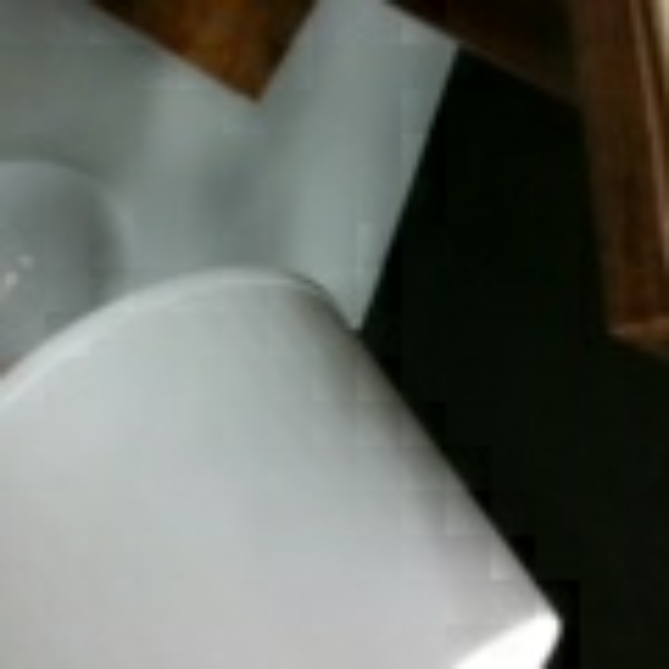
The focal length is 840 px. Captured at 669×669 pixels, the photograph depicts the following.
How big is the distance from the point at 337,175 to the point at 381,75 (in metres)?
0.06

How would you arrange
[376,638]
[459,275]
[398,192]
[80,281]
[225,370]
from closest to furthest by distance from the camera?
1. [376,638]
2. [225,370]
3. [80,281]
4. [398,192]
5. [459,275]

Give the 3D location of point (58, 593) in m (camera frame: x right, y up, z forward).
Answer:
(-0.082, -0.063, 0.231)

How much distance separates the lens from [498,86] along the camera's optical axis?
0.67m

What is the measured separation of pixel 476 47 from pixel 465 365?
0.33 meters

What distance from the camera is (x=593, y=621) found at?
0.58m

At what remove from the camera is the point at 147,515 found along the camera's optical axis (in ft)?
0.77

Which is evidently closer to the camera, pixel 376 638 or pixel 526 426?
pixel 376 638

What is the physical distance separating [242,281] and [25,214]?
0.15 m

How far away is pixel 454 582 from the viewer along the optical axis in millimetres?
240

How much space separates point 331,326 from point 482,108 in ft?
1.41

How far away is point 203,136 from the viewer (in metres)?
0.43

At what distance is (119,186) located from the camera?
414 millimetres

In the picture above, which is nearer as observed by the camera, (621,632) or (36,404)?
(36,404)

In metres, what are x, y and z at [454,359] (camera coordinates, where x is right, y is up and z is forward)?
(0.074, 0.001, 0.668)

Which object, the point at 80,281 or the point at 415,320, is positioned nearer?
the point at 80,281

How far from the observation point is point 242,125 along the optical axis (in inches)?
17.61

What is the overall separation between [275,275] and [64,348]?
79 mm

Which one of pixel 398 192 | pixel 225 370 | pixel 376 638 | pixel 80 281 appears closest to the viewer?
pixel 376 638

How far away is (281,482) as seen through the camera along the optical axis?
243 mm

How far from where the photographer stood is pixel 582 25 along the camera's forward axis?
16.9 cm

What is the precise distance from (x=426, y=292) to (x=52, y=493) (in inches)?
18.90

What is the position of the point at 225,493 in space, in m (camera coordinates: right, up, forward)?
(-0.038, -0.037, 0.239)
